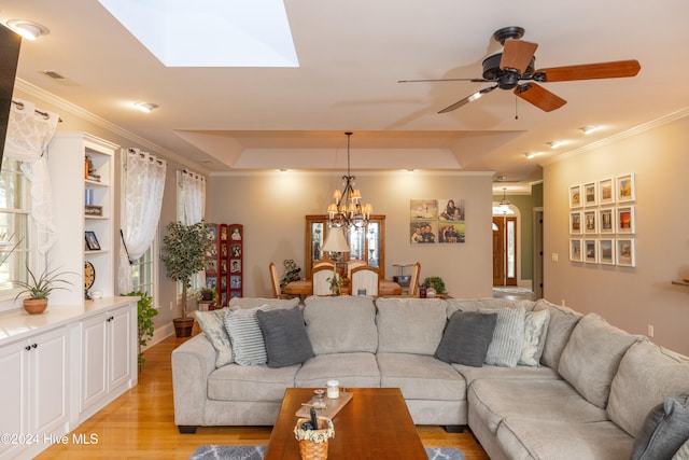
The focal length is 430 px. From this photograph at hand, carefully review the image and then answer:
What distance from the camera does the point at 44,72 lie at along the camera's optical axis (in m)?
3.12

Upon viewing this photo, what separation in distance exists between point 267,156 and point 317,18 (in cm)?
514

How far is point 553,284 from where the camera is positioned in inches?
276

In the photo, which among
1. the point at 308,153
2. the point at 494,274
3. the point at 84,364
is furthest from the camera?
the point at 494,274

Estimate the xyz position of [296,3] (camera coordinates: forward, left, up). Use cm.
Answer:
(223, 25, 117)

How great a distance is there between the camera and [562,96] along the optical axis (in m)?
3.70

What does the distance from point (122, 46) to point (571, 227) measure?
20.2ft

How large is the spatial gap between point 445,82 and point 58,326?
3335mm

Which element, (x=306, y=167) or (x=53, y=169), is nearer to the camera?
(x=53, y=169)

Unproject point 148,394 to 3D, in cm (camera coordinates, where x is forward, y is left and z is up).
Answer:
(386, 176, -148)

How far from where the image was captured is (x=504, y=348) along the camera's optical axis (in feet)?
10.7

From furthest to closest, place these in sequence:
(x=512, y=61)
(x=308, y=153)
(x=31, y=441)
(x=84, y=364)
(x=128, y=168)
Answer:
(x=308, y=153)
(x=128, y=168)
(x=84, y=364)
(x=31, y=441)
(x=512, y=61)

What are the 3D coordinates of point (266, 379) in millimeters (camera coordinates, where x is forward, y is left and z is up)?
(3068, 557, -1069)

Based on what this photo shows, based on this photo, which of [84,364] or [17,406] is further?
[84,364]

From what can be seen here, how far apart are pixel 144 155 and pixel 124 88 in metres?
1.75

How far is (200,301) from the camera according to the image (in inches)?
268

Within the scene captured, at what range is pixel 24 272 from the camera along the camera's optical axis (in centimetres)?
353

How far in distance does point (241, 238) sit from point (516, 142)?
4.88 metres

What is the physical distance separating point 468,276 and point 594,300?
238 centimetres

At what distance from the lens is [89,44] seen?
2.67 m

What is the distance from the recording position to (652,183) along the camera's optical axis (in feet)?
15.4

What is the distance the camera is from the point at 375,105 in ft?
12.9

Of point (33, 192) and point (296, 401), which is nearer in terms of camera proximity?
point (296, 401)
